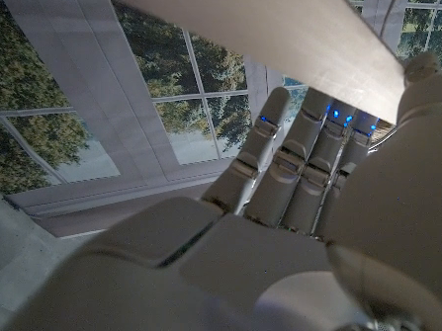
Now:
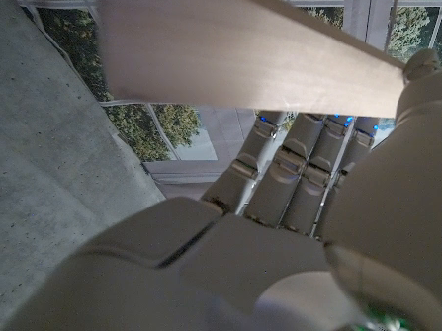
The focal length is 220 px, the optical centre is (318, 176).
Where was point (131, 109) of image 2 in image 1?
out of view
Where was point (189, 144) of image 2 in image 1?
[77, 161]
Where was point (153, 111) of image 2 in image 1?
[13, 126]
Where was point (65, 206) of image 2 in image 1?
out of view
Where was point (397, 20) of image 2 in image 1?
hidden
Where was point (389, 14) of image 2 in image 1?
hidden
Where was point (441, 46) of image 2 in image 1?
hidden
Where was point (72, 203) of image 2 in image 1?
out of view
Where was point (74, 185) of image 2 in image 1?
out of view
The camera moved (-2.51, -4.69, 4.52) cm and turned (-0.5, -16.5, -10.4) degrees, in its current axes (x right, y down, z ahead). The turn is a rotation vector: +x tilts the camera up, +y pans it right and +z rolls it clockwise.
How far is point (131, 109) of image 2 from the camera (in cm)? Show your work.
Same point in image 1: out of view, so can't triangulate
Estimated depth ≈ 60.1 cm
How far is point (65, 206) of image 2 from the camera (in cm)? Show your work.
Same point in image 1: out of view, so can't triangulate
Estimated depth ≈ 57.0 cm
